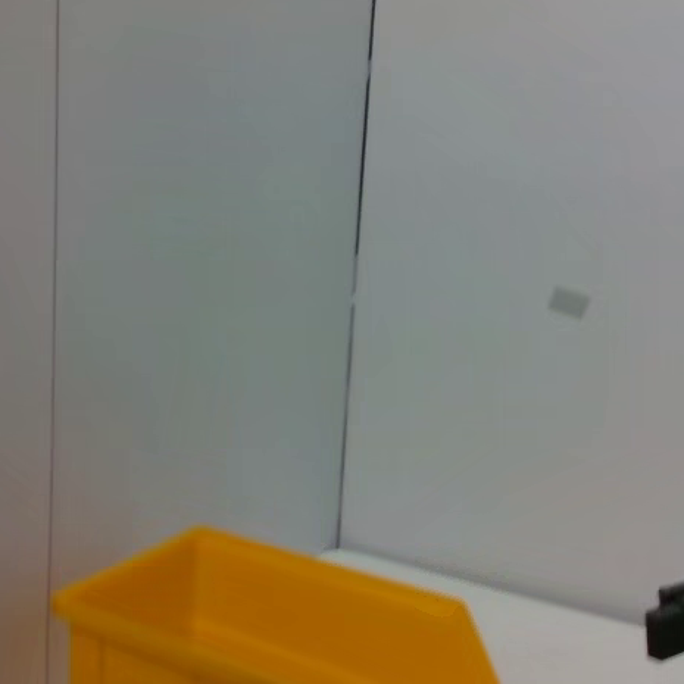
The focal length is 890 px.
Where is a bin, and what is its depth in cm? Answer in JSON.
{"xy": [215, 606], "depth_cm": 58.7}
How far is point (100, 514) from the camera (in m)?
0.610
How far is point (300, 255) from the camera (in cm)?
79.3
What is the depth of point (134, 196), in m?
0.600
